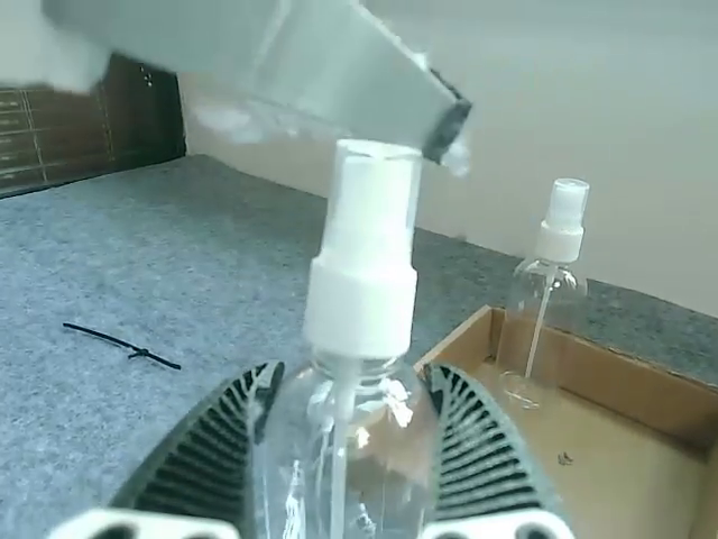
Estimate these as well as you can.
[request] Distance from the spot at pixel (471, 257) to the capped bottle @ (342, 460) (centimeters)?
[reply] Roughly 40.6 cm in a straight line.
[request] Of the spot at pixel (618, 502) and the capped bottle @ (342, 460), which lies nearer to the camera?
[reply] The capped bottle @ (342, 460), it seems.
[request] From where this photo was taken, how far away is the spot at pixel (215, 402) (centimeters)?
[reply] 10.0 cm, roughly.
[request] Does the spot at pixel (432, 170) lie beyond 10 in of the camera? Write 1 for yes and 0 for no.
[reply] 1
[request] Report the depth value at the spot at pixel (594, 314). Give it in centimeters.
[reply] Around 40.8 cm.
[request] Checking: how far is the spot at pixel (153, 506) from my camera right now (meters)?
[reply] Depth: 0.076 m.
